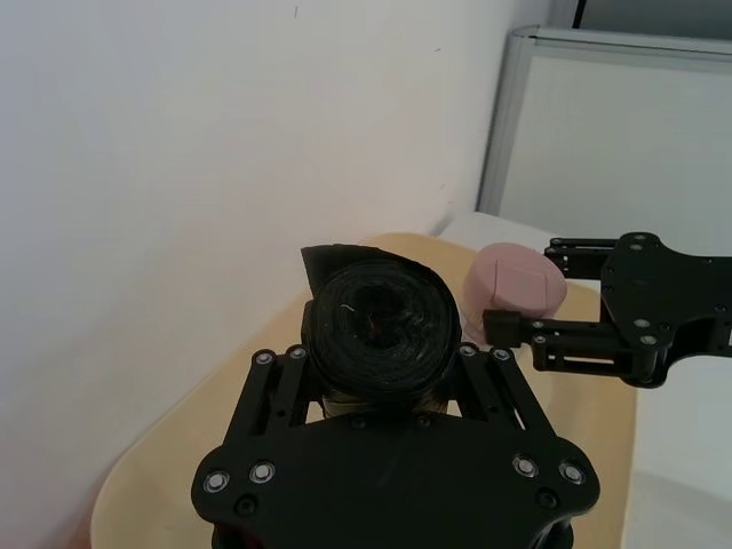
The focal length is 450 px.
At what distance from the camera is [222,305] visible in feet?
0.99

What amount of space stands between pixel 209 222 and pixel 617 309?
0.22 metres

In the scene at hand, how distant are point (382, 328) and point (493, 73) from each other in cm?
55.5

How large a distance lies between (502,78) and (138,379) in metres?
0.58

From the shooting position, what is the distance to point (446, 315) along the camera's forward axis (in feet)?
0.48

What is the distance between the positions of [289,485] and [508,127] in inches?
25.13

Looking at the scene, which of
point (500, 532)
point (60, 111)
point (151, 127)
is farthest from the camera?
point (151, 127)

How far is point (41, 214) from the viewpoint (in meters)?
0.18

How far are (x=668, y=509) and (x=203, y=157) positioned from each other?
16.36 inches

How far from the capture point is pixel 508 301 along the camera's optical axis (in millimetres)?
219

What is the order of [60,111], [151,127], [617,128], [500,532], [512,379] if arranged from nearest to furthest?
[500,532]
[512,379]
[60,111]
[151,127]
[617,128]

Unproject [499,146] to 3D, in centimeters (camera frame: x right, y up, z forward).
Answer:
(20.0, 19.2, 66.7)

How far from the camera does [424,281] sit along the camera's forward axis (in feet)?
0.49

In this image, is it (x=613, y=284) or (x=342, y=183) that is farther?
(x=342, y=183)

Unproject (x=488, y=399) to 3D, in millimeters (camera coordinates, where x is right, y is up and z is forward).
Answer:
(39, -39, 140)

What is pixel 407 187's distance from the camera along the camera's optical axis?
482 millimetres

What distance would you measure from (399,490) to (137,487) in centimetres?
20.1

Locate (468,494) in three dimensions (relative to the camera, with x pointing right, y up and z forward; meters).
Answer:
(0.025, -0.053, 0.108)

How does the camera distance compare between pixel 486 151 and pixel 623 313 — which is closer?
pixel 623 313

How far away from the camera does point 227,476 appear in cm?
11.7

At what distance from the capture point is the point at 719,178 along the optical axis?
574 millimetres

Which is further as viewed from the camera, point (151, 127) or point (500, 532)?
point (151, 127)

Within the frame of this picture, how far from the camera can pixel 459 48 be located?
46.7cm
